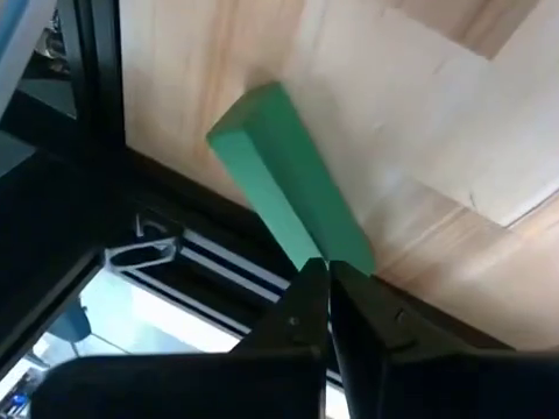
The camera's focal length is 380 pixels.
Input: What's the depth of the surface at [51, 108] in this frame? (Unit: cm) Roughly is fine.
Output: It's roughly 13cm from the lens.
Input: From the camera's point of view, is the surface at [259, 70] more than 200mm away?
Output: No.
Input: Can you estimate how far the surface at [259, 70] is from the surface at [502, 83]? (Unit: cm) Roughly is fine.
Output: 6cm
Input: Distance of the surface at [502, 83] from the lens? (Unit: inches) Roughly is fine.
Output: 3in or so.
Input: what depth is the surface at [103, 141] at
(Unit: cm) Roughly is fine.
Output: It's about 15cm away.
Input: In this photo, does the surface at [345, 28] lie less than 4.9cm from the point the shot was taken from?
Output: No.
